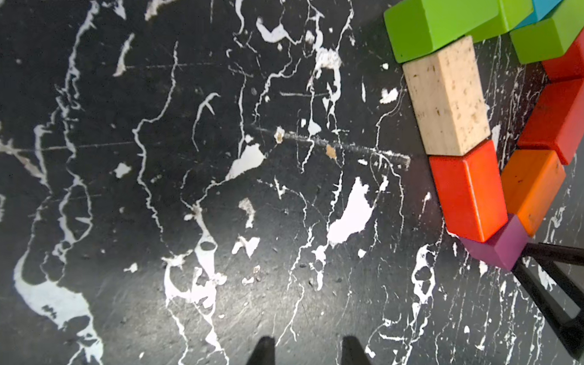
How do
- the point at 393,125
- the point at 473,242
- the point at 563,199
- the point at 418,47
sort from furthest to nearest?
the point at 563,199, the point at 473,242, the point at 393,125, the point at 418,47

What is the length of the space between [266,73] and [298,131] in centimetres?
3.2

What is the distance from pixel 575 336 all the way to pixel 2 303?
0.976ft

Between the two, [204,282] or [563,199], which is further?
[563,199]

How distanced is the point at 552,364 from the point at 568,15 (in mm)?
335

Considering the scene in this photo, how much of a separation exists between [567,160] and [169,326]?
11.66 inches

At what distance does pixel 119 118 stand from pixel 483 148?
201 millimetres

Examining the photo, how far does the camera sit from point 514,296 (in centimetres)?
25.6

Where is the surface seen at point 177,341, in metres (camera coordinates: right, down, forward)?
(-0.057, 0.075, 0.147)

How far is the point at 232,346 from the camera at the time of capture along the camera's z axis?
158 millimetres

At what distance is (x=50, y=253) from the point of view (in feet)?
0.41

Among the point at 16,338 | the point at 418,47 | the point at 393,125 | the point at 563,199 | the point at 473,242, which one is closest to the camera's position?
the point at 16,338

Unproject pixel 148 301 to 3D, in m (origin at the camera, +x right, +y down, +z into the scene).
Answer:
(-0.067, 0.053, 0.141)

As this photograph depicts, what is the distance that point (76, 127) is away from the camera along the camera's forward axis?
12.5cm

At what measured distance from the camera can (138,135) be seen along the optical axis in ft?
0.44

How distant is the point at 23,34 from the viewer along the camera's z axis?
4.58 inches

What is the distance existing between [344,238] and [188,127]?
0.349 ft

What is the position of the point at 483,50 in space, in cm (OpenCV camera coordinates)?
(14.3, -9.2, 20.7)

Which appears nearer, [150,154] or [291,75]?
[150,154]

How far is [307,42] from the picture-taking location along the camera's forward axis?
0.514 feet

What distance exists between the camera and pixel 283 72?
0.15 meters

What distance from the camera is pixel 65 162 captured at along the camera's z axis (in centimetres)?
12.4

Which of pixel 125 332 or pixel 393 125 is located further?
pixel 393 125
